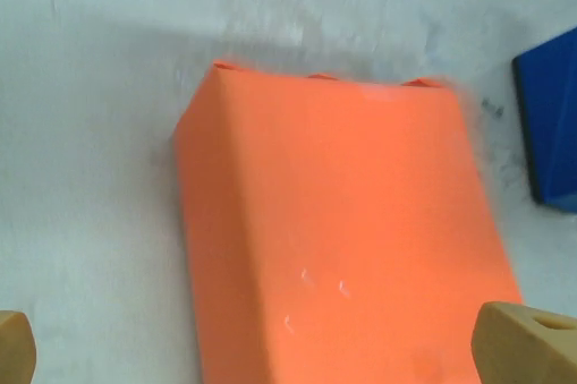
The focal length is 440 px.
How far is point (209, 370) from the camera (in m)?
0.195
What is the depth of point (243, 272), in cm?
16.6
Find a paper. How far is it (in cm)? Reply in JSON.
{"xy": [340, 258], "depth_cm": 17.4}
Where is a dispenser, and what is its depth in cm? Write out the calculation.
Position in the image: (567, 122)
Edges: (562, 34), (562, 211)
Span in pixels = 211 - 34 = 177 px
Real span ≈ 15.8 cm
Distance from the camera = focal length * real span / span in pixels = 440 * 15.8 / 177 = 39.3 cm
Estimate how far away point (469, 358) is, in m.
0.190
